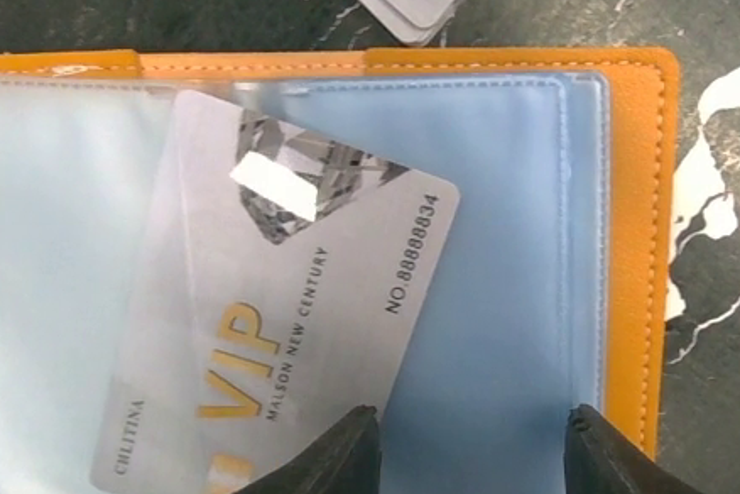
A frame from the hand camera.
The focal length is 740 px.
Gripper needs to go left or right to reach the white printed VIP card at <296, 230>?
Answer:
Left.
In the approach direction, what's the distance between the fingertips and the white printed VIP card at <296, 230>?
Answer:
20 mm.
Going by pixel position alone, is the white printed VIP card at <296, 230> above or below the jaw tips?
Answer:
Above.
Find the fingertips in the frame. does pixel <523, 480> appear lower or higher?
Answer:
Lower.
